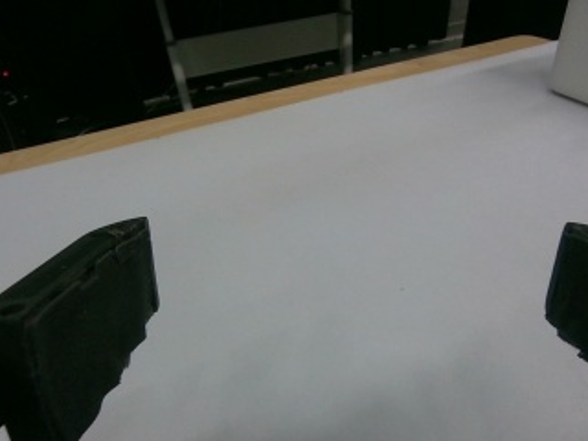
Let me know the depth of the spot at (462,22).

Somewhere near 2.573 metres.

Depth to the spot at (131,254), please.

About 0.079 metres.

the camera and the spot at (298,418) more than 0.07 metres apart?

Yep.

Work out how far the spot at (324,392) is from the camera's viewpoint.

Looks like 0.176 metres.

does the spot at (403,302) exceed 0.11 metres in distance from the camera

Yep.

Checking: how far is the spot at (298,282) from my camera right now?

Maybe 0.229 metres.

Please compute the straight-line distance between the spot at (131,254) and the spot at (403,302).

I get 0.164 metres.

